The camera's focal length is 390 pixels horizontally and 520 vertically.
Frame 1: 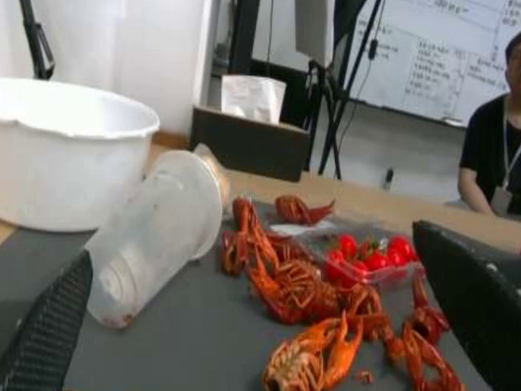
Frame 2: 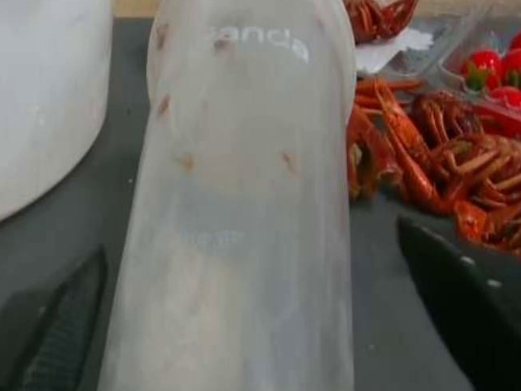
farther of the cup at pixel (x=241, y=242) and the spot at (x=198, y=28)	the spot at (x=198, y=28)
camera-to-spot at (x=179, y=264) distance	8.7cm
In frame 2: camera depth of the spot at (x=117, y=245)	16.4cm
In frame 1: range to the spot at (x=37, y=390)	7.9cm
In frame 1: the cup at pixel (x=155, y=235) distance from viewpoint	31.7cm
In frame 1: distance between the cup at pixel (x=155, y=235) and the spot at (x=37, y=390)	24.1cm
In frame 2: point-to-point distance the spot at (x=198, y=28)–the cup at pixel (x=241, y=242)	6.7cm
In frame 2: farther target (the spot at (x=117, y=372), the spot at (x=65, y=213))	the spot at (x=65, y=213)
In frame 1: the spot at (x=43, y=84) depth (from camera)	50.2cm
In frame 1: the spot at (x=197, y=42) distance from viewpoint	77.1cm
